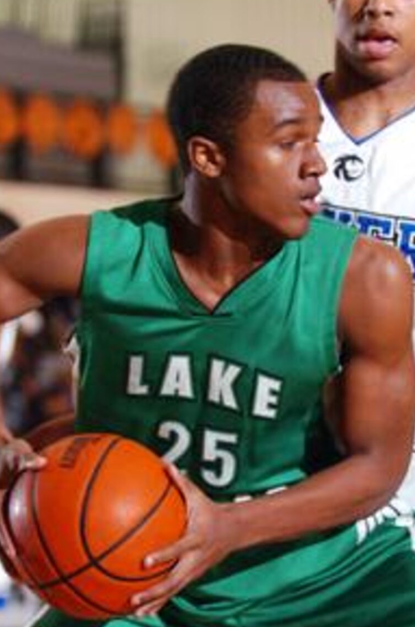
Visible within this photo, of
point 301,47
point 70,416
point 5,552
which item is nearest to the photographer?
point 5,552

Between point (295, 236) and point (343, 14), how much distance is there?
0.80m

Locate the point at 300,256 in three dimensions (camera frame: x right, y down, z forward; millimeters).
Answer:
(153, -94, 3607)

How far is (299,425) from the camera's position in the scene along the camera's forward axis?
364 centimetres

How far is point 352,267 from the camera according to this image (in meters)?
3.56

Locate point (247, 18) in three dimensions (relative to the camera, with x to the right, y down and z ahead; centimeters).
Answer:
(34, -255, 1889)

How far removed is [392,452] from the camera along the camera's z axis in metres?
3.53

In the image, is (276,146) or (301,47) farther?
(301,47)

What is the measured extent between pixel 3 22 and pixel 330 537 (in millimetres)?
15917

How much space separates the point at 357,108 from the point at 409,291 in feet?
2.73

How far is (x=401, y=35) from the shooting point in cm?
416

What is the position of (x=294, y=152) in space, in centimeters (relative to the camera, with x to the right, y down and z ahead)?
(14, -26, 354)

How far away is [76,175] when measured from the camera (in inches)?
704

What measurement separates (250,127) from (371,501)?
64 centimetres

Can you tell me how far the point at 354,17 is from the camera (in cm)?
417

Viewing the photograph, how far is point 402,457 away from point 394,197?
754 millimetres

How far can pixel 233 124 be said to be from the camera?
11.6 ft

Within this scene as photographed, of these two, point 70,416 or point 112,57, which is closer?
point 70,416

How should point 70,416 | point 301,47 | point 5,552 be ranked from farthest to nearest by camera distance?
point 301,47, point 70,416, point 5,552

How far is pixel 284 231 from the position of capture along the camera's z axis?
354 centimetres

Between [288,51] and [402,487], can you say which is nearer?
[402,487]

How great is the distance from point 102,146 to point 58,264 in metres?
14.5

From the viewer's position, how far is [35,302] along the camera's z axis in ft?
12.0
